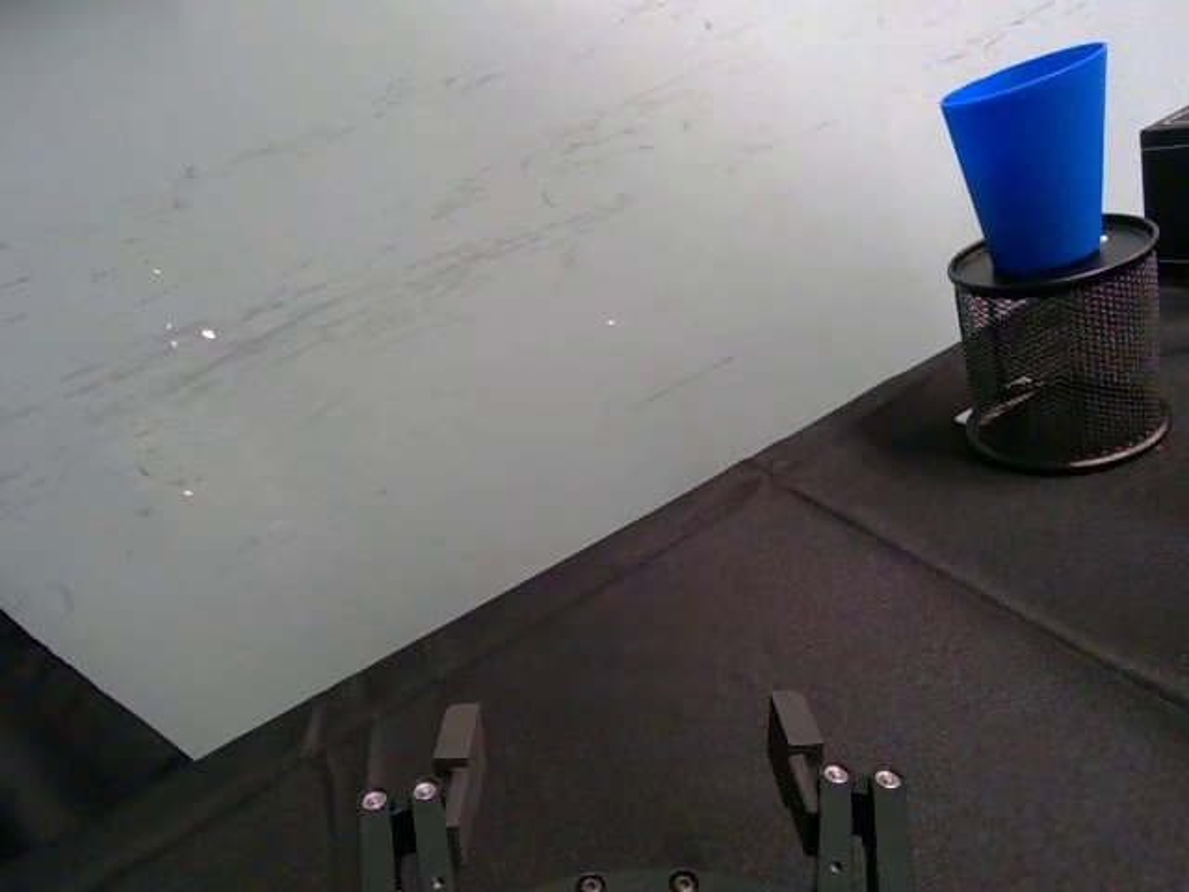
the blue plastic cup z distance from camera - 11.7 inches.
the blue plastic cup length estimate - 3.8 inches.
